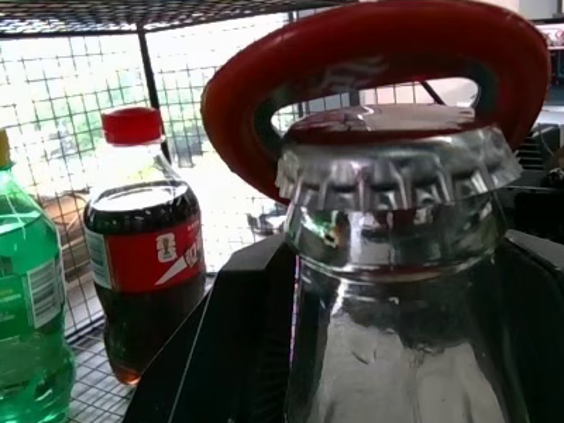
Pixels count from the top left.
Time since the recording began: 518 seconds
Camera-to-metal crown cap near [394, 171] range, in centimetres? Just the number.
7.2

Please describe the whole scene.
A clear glass bottle with a crimped metal cap is close to the camera, with a red ring-shaped tool at its top. To the left, a bottle of dark drink with a red cap and a green bottle stand on a wire grid surface. Wire mesh panels surround the area, with bright light coming through from behind.

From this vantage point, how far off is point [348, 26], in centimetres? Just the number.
6.5

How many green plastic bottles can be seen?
One

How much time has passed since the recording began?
518 seconds have passed since the recording began.

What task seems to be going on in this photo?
Opening a capped glass bottle

